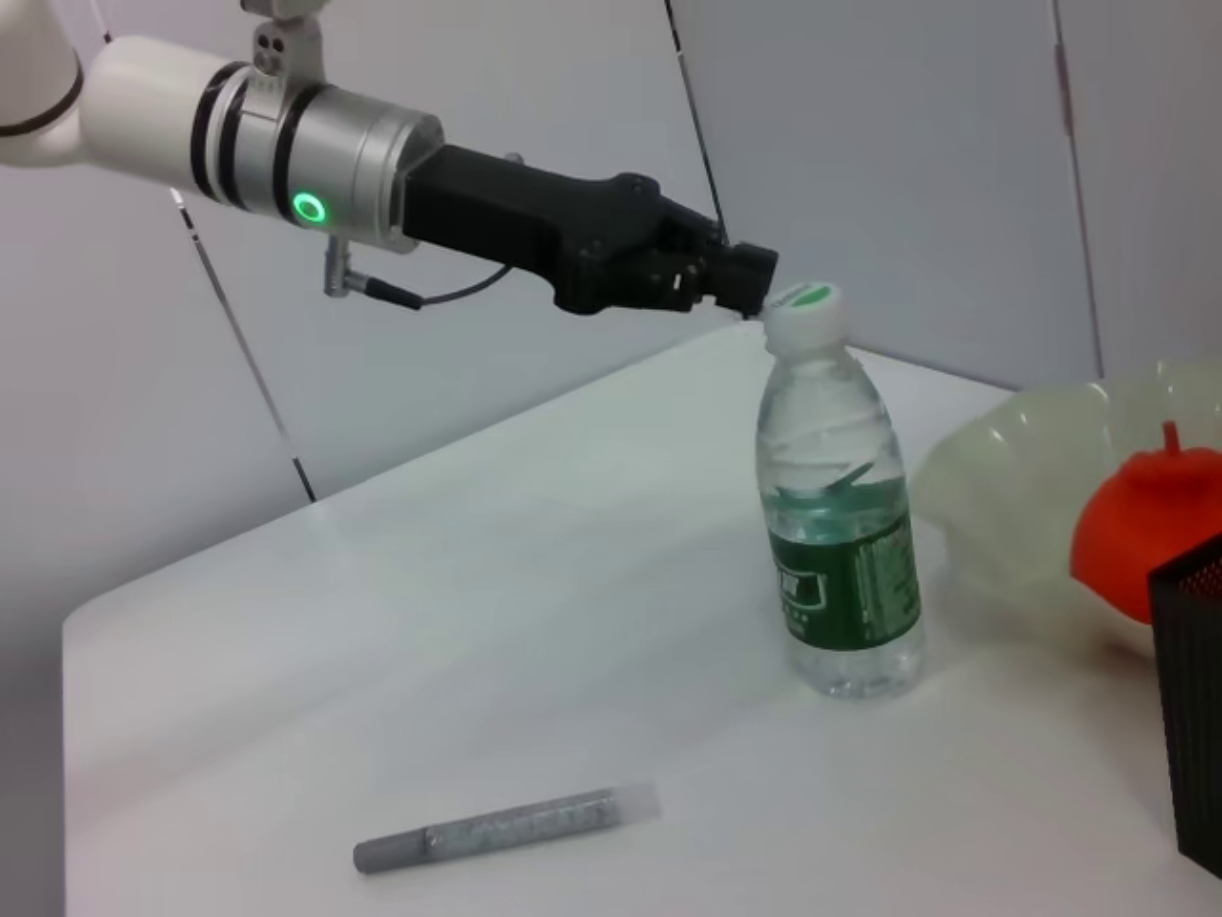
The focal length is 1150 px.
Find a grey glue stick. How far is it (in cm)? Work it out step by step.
Location: (506, 824)
Opposite edges: (354, 861), (655, 799)
Span in pixels = √((655 − 354)² + (861 − 799)²) = 307 px
Actual span ≈ 12.9 cm
Depth = focal length × actual span / span in pixels = 1150 × 12.9 / 307 = 48.3 cm
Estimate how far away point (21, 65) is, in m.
0.43
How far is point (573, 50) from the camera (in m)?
0.89
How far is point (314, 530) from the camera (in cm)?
84.9
